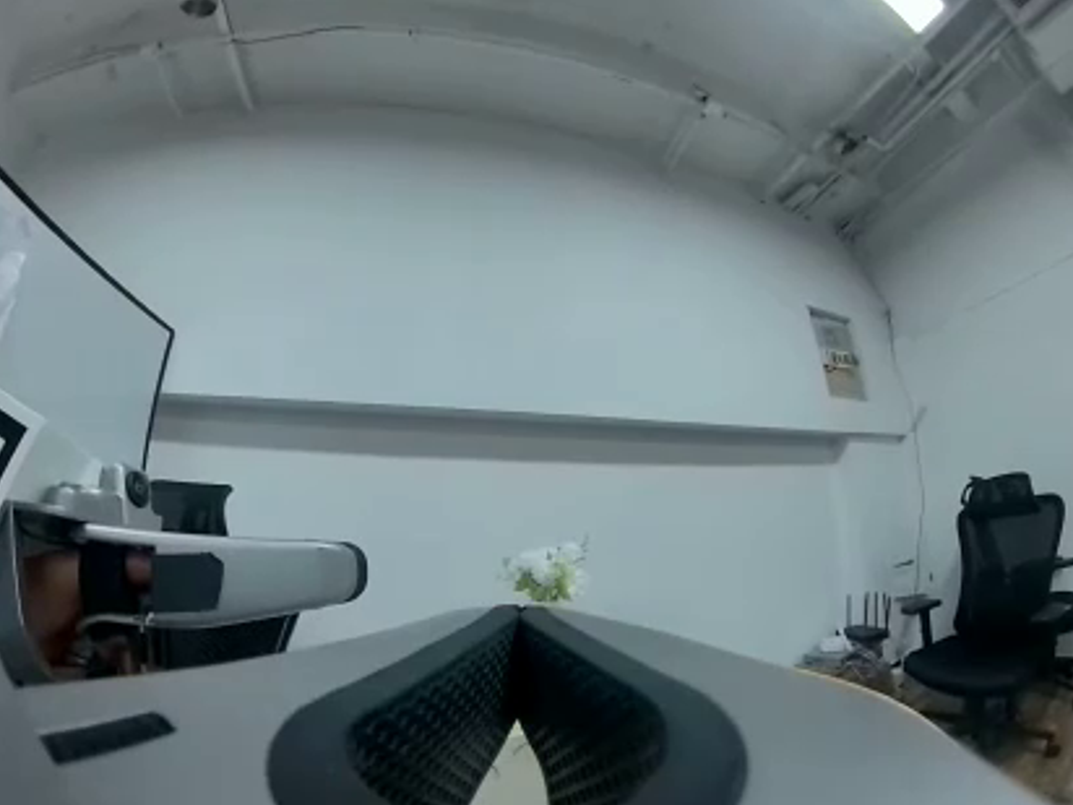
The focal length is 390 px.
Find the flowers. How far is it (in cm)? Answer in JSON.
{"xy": [545, 569], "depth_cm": 65.4}
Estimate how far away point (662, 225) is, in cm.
181.5
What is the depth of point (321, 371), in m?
1.240
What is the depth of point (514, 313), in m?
1.469
